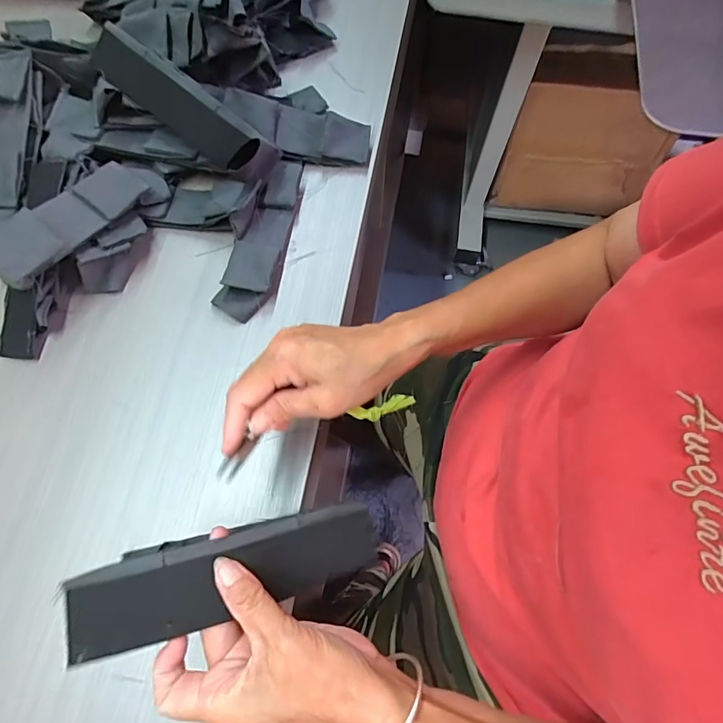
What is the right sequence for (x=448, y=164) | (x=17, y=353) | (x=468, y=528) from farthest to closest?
1. (x=448, y=164)
2. (x=17, y=353)
3. (x=468, y=528)

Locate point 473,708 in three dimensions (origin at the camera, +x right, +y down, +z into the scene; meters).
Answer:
(0.068, 0.209, 0.270)

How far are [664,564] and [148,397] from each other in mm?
402

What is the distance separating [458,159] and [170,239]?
44.41 inches

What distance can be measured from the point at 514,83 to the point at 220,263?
2.459 ft

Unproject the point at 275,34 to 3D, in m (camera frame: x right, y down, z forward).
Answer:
(-0.097, -0.371, 0.507)

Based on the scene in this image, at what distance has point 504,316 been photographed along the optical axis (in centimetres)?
33.8

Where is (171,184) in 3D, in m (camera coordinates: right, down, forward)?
(-0.196, -0.183, 0.462)

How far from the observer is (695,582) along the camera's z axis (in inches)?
7.49

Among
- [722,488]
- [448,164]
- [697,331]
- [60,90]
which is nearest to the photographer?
[722,488]

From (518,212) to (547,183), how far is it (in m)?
0.101

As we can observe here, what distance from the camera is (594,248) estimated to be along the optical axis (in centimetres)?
35.4

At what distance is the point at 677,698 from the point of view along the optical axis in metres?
0.181

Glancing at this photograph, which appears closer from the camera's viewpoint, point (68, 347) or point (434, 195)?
point (68, 347)

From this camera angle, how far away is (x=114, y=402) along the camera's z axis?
41.4cm

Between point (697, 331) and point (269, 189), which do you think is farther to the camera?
point (269, 189)

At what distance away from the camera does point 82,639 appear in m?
0.238

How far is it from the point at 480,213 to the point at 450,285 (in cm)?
20.4

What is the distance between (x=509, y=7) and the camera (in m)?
0.593

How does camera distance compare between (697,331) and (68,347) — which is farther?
(68,347)

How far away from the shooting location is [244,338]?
1.375 feet

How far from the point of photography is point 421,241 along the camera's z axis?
4.480ft

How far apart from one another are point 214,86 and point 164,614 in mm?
463
